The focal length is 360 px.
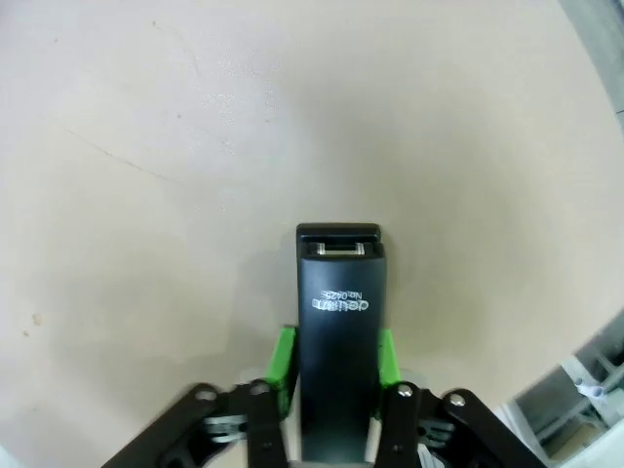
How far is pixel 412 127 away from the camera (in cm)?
11.8

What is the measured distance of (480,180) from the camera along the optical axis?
0.122 meters

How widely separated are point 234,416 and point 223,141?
9.6cm

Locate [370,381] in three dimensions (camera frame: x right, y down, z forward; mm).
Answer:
(20, 43, 106)

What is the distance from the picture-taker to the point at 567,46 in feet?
0.315

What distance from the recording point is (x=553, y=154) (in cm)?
11.3

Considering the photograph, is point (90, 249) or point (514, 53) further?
point (90, 249)

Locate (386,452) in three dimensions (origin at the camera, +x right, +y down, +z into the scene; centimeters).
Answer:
(1.9, 5.0, 7.4)

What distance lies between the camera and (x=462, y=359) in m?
0.148

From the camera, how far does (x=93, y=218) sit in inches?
5.78

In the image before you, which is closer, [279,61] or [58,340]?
[279,61]

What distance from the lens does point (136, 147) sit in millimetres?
133

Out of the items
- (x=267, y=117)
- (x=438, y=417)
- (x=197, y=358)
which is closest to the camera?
(x=438, y=417)

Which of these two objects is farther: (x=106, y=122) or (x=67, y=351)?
(x=67, y=351)

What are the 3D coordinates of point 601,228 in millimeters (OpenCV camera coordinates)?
(132, -7, 120)

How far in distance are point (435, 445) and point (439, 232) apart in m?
0.077

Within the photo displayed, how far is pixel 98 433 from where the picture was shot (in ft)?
0.707

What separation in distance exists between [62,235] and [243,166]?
0.106m

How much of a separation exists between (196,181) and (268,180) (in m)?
0.030

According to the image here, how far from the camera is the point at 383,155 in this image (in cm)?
12.3

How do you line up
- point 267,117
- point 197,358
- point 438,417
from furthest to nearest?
point 197,358
point 267,117
point 438,417

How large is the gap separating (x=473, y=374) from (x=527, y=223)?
0.251ft

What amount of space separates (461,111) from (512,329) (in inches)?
3.88
